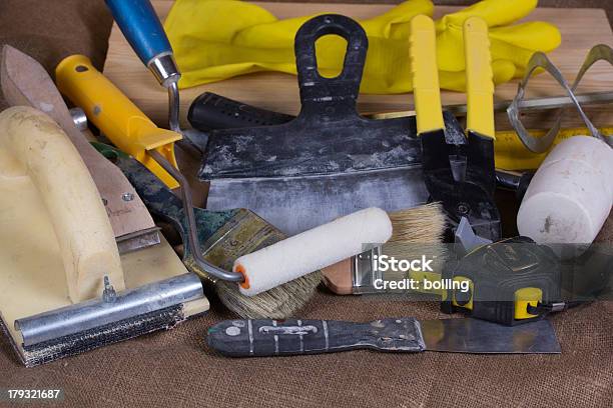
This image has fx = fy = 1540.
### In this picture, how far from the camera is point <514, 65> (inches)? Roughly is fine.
45 in

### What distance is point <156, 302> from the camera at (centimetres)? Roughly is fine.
92 cm

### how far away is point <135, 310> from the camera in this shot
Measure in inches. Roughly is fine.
36 in

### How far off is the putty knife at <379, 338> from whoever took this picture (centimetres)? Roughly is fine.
91 cm

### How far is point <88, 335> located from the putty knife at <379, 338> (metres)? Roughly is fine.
0.17 m

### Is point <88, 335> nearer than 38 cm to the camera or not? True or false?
false

